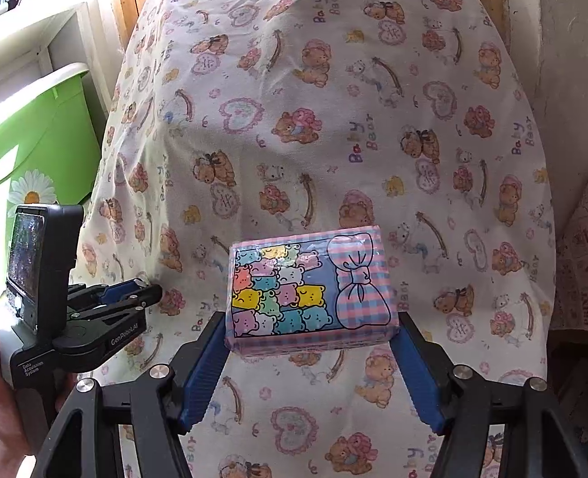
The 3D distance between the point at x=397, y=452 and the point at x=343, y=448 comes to 36 mm.
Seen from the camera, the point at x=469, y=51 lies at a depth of 174 mm.
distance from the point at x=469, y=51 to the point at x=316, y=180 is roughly 198 mm
